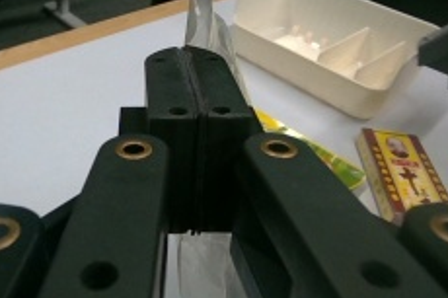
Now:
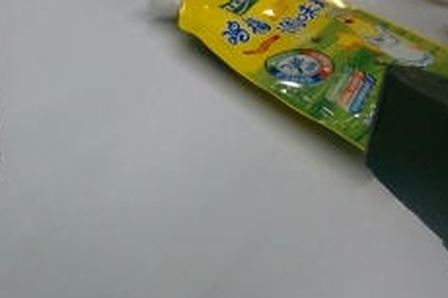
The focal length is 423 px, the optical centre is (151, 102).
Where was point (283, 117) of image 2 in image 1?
hidden
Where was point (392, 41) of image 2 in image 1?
hidden
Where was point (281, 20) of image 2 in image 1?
hidden
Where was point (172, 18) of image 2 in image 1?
hidden
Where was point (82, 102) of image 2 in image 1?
hidden
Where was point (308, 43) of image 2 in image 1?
hidden
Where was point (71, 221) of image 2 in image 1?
hidden
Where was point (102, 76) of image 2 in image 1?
hidden
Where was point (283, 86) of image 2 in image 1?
hidden
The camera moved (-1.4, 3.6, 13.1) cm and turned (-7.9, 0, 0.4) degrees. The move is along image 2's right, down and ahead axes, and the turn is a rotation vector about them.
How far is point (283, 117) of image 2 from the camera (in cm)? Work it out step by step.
In image 1: hidden, so can't triangulate
Depth by eye: about 25.4 cm
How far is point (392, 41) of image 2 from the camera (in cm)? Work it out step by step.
In image 1: hidden, so can't triangulate
Depth by eye: about 28.3 cm
